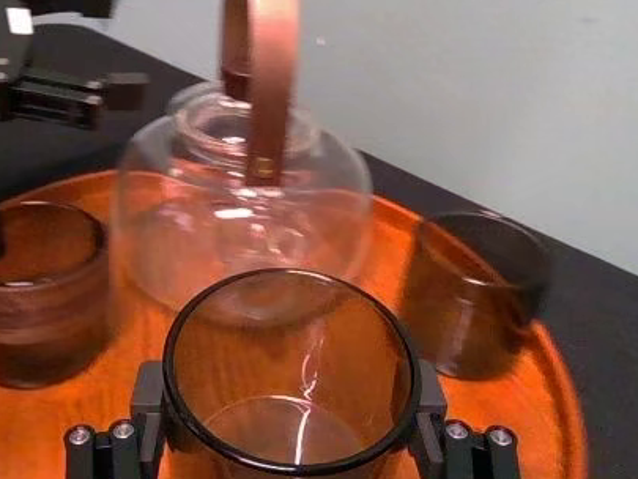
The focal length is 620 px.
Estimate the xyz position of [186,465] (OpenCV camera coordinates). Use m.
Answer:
(-0.034, 0.058, 0.161)

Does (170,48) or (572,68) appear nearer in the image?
(572,68)

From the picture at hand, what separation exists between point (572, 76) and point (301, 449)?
0.320 meters

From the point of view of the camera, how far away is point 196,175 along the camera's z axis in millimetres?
294

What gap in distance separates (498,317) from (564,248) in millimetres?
166

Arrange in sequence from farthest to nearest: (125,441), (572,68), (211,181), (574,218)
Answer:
1. (574,218)
2. (572,68)
3. (211,181)
4. (125,441)

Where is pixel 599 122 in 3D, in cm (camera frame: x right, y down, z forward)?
(17.8, -7.6, 40.8)

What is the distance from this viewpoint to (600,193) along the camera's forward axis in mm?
423

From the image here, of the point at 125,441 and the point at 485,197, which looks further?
the point at 485,197

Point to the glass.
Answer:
(287, 382)

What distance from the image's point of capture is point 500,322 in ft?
0.958

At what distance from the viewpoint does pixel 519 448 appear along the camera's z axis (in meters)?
0.279

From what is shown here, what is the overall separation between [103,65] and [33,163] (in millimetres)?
239

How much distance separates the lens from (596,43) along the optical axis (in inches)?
15.45

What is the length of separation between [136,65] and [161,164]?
40.1 centimetres

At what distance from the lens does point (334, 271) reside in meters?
0.312

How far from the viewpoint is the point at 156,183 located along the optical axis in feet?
0.987

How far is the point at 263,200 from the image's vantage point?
0.285 m
